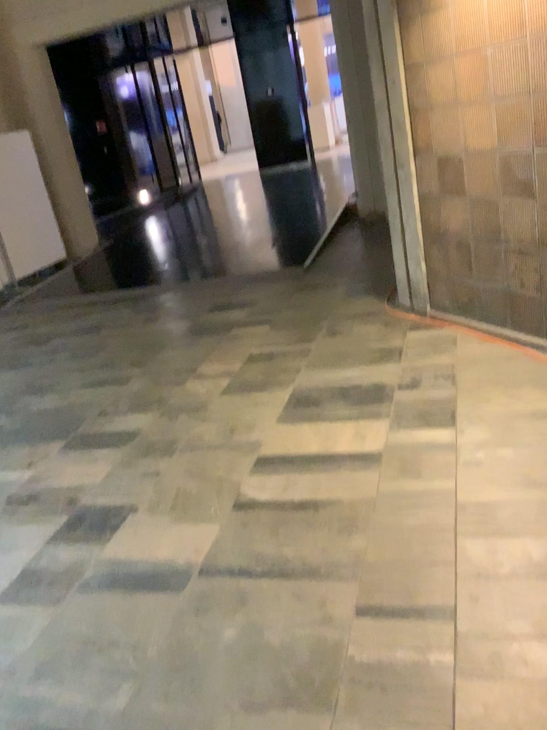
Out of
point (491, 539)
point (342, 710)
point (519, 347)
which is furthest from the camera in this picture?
point (519, 347)

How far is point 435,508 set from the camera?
2.49 m

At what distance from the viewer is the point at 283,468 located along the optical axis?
2.98 meters

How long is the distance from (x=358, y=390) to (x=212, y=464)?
943 mm

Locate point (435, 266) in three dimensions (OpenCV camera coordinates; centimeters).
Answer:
(104, -63, 424)

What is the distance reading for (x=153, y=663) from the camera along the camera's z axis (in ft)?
6.65

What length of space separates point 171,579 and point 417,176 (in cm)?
288

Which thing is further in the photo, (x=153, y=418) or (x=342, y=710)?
(x=153, y=418)

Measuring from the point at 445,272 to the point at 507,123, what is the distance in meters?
1.09

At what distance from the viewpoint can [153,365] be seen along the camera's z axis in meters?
4.62

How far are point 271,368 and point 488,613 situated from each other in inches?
93.8

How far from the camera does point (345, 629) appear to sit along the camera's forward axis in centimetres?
202

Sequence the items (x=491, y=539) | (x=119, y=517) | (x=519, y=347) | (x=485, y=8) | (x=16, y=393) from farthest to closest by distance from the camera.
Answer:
(x=16, y=393), (x=519, y=347), (x=485, y=8), (x=119, y=517), (x=491, y=539)

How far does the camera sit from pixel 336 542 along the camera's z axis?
2408mm

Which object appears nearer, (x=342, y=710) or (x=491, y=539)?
(x=342, y=710)

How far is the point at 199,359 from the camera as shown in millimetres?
4575

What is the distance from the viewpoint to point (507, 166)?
3.39m

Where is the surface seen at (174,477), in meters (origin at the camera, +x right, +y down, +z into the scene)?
(-0.46, 0.52, 3.08)

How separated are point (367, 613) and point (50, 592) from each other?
3.89ft

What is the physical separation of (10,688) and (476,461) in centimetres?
187

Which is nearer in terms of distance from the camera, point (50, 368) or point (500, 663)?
point (500, 663)

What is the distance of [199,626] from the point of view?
7.05 feet

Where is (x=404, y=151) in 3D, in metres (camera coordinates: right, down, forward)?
(0.81, -1.32, 4.08)
